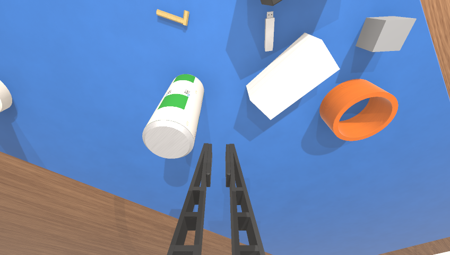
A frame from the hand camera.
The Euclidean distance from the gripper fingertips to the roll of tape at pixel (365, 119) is 321 millimetres.
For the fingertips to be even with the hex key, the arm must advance 187 millimetres.
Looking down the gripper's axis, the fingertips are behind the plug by 187 millimetres.
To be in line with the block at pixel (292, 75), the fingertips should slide 91 millimetres right.
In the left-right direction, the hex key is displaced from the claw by 59 millimetres left.
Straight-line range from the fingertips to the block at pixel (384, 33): 256 millimetres.
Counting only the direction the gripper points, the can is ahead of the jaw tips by 65 millimetres.
